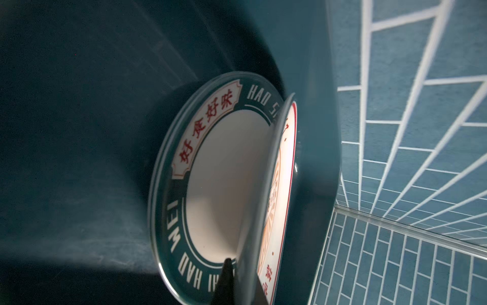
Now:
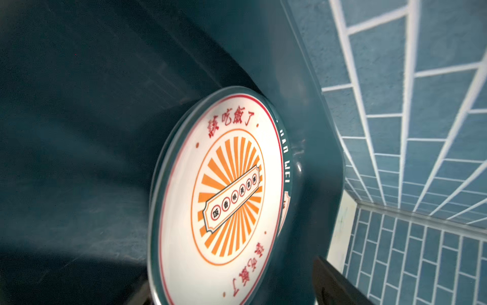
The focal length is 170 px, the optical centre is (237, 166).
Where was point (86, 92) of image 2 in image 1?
[74, 40]
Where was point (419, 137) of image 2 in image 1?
[409, 146]
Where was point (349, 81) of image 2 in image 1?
[359, 83]
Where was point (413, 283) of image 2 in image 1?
[379, 282]
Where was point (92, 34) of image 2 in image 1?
out of view
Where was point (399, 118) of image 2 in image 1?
[397, 126]
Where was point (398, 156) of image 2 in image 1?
[384, 164]
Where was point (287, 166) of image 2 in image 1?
hidden
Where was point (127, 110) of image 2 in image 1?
[127, 76]
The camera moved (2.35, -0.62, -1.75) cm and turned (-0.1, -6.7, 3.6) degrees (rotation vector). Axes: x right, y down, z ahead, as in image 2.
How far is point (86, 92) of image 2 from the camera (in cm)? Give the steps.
In image 1: (74, 40)
Lens distortion: small, but non-square pixels can throw off triangulation
Depth ≈ 9.8 cm
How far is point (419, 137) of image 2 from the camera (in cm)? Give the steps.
In image 1: (409, 146)
Lens distortion: small
Corrected for the turn = (409, 146) rotated by (0.1, 6.7, -3.6) degrees = (453, 130)
Shift in x = 453 - 419 = 34 px
Pixels from centre = 453 - 237 = 216 px
Depth = (focal length × move right - pixels from centre × move ahead) / shift = (170 × 2.35 - 216 × (-1.75)) / 34 = (399.5 - (-378)) / 34 = 777.5 / 34 = 22.9 cm
